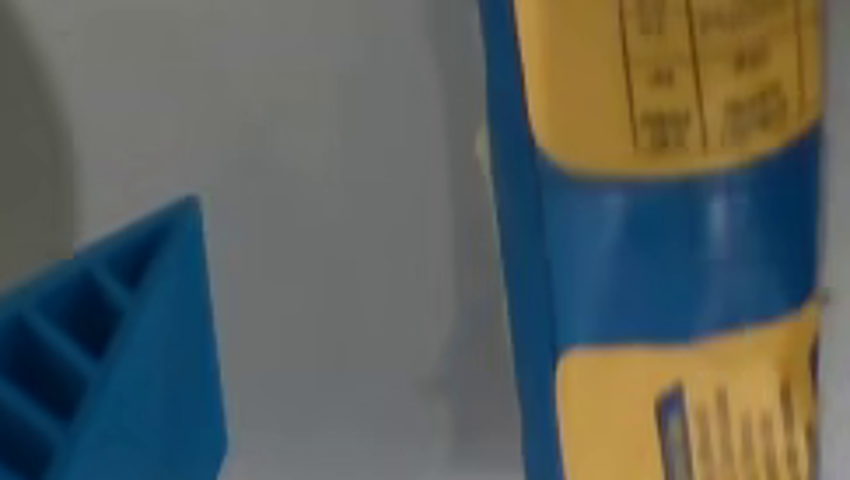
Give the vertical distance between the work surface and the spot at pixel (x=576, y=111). 29 millimeters.
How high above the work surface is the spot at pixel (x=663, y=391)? 29 millimeters.
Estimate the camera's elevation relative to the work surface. 241 millimeters.
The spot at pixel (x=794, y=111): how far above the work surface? 26 millimeters.
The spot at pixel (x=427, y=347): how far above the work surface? 0 millimeters.
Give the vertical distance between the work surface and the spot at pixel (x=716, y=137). 30 millimeters.
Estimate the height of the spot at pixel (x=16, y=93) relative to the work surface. 0 millimeters.
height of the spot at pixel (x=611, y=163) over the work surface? 30 millimeters.
